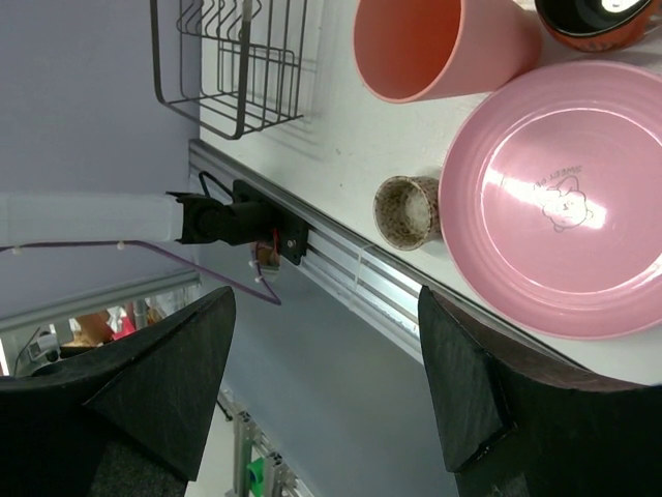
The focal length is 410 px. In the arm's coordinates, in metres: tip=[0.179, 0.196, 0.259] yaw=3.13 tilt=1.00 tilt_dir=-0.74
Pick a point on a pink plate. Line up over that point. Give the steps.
Pink plate: at (550, 191)
Spot straight below the gripper: (583, 211)
Offset right in the picture ≈ -0.026 m
Offset up in the picture ≈ 0.013 m
Picture right, in the arm's axes = (cos(yaw), sin(yaw)) = (cos(3.13), sin(3.13)) = (-1.000, 0.012)
Picture up, in the arm's axes = (-sin(yaw), cos(yaw)) = (-0.012, -1.000)
Move = offset right × picture right + offset up × picture up = -0.026 × (-1.000, 0.012) + 0.013 × (-0.012, -1.000) = (0.026, -0.013) m
Goal = tip + move = (0.179, 0.196) + (0.026, -0.013) = (0.205, 0.183) m
Length of the move = √(0.026² + (-0.013)²) = 0.029 m
Lined up to begin with (within 0.02 m)? 0.029 ≥ 0.02, so no
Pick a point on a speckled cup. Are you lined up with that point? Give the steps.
Speckled cup: at (405, 206)
Spot straight below the gripper: (583, 211)
Offset right in the picture ≈ -0.167 m
Offset up in the picture ≈ -0.020 m
Picture right, in the arm's axes = (cos(yaw), sin(yaw)) = (cos(3.13), sin(3.13)) = (-1.000, 0.012)
Picture up, in the arm's axes = (-sin(yaw), cos(yaw)) = (-0.012, -1.000)
Move = offset right × picture right + offset up × picture up = -0.167 × (-1.000, 0.012) + (-0.020) × (-0.012, -1.000) = (0.167, 0.018) m
Goal = tip + move = (0.179, 0.196) + (0.167, 0.018) = (0.346, 0.214) m
Length of the move = √(0.167² + 0.018²) = 0.168 m
Lined up (within 0.02 m)? 0.168 ≥ 0.02, so no
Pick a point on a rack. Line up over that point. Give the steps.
Rack: at (246, 40)
Spot straight below the gripper: (583, 211)
Offset right in the picture ≈ -0.293 m
Offset up in the picture ≈ 0.144 m
Picture right, in the arm's axes = (cos(yaw), sin(yaw)) = (cos(3.13), sin(3.13)) = (-1.000, 0.012)
Picture up, in the arm's axes = (-sin(yaw), cos(yaw)) = (-0.012, -1.000)
Move = offset right × picture right + offset up × picture up = -0.293 × (-1.000, 0.012) + 0.144 × (-0.012, -1.000) = (0.291, -0.148) m
Goal = tip + move = (0.179, 0.196) + (0.291, -0.148) = (0.470, 0.048) m
Length of the move = √(0.291² + (-0.148)²) = 0.326 m
Lined up to begin with (within 0.02 m)? 0.326 ≥ 0.02, so no
